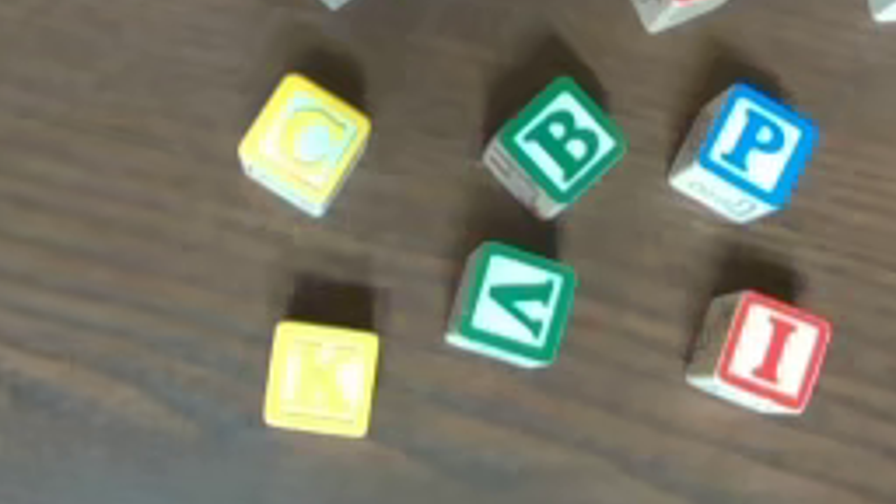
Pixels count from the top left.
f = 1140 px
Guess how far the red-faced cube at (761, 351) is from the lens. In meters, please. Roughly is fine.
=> 0.34 meters
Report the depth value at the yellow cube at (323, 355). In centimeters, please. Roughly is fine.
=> 33 centimeters
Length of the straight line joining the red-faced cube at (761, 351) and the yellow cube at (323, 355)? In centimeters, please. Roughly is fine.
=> 13 centimeters
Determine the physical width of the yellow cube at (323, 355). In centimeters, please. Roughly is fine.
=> 3 centimeters
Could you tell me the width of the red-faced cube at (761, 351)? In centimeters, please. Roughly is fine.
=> 4 centimeters
